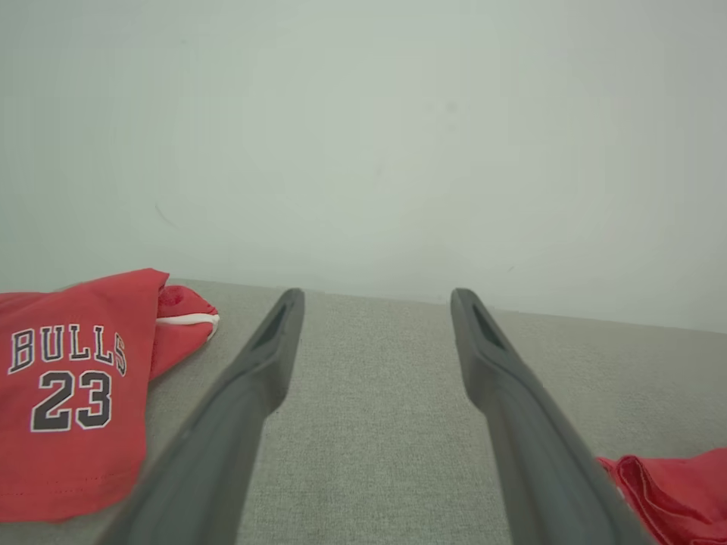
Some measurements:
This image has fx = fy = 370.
Find the distance between the surface at column 588, row 148 and the camera.
0.539m.
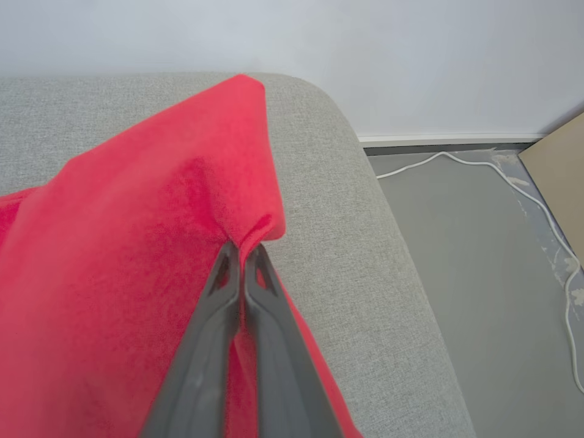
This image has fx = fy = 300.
Find the distance between the surface at column 82, row 341 and the camera.
0.138m.
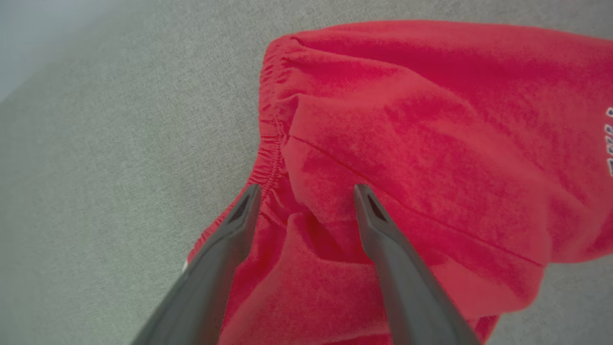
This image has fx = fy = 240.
Find the distance between the surface at column 228, row 51 and the camera.
0.183m.
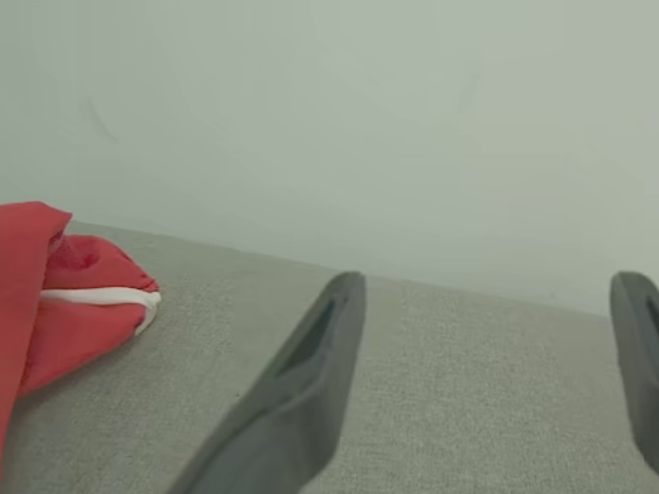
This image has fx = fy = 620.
Find the distance between the surface at column 153, row 81 and the camera.
0.561m.
